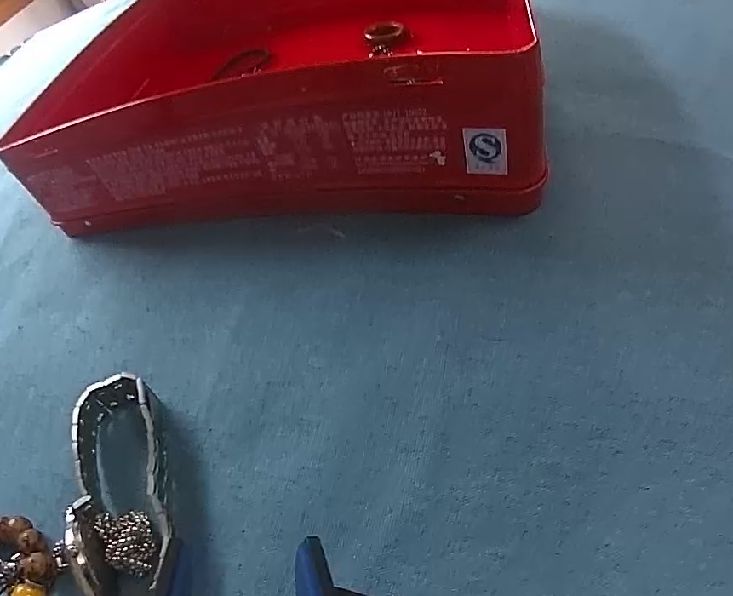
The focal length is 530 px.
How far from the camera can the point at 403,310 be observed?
0.591 feet

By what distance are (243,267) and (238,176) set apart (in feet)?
0.125

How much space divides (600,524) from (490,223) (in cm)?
11.5

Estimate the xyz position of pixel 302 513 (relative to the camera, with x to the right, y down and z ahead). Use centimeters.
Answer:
(-1.7, 6.2, 14.1)

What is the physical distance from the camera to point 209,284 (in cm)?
20.5

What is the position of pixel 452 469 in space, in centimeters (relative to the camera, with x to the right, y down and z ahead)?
(2.6, 4.7, 14.3)

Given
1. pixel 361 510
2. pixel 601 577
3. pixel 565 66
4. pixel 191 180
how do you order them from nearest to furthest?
1. pixel 601 577
2. pixel 361 510
3. pixel 191 180
4. pixel 565 66

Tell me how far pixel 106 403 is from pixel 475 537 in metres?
0.134

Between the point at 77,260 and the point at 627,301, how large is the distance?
0.809 feet

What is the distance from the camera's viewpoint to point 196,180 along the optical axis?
211 millimetres

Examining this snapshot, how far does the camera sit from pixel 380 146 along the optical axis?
0.607ft

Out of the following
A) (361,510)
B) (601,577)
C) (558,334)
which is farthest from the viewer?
(558,334)

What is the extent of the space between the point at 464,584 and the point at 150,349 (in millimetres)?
143

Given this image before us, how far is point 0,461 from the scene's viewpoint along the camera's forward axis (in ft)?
0.563

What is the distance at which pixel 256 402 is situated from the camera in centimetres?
16.7

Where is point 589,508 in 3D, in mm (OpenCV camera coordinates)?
(65, 53, 129)

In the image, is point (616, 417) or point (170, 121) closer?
point (616, 417)

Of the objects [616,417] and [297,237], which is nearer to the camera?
[616,417]

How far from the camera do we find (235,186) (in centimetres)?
21.1

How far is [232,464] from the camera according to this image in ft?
0.507

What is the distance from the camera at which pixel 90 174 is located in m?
0.214

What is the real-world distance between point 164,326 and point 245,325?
3.6 cm

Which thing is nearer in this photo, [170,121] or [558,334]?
[558,334]
